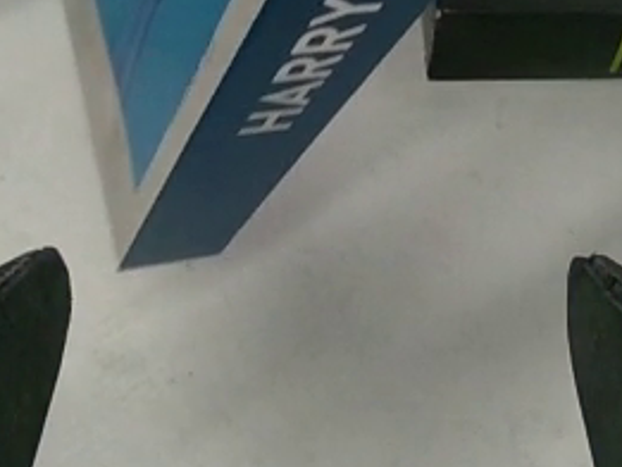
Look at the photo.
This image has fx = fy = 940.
The point at <620, 380> and the point at <484, 282>: which is further from the camera? Reply in plain English.
the point at <484, 282>

How much distance separates the camera from the point at <535, 363> in centimetres? Reply in plain English.
That's 42.6 cm.

The point at <349, 58> and the point at <353, 194>: how much farther off is the second one in centimetres? Reply in plain English.
About 27.6 cm further away.

Depth of the point at <468, 399> from the viewer in centimetres? Reply in plain English.
Looks like 41.9 cm.

